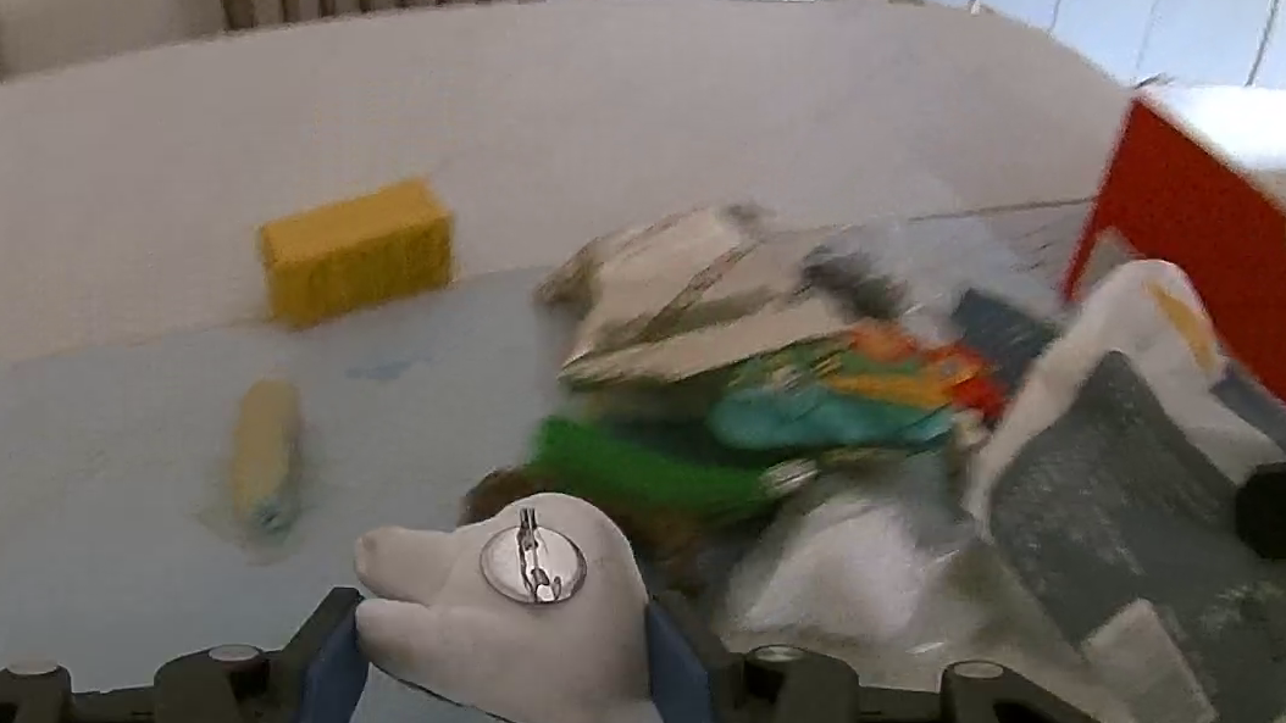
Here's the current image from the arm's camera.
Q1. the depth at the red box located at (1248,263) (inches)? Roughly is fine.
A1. In this image, the depth of the red box located at (1248,263) is roughly 10 in.

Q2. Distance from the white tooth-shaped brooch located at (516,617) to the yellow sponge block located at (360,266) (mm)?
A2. A string stretched from the yellow sponge block located at (360,266) to the white tooth-shaped brooch located at (516,617) would measure 217 mm.

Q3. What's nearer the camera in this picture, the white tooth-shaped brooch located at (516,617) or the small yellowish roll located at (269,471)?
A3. In the comparison between the white tooth-shaped brooch located at (516,617) and the small yellowish roll located at (269,471), the closer to the camera is the white tooth-shaped brooch.

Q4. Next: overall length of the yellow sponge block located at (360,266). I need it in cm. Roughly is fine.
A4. The true length of the yellow sponge block located at (360,266), not its pixel size, is 7 cm.

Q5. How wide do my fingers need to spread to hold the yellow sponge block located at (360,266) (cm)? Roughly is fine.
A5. The width across the yellow sponge block located at (360,266) works out to 4 cm.

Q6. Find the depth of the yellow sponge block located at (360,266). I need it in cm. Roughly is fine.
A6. The distance between the lens and the yellow sponge block located at (360,266) is 34 cm.

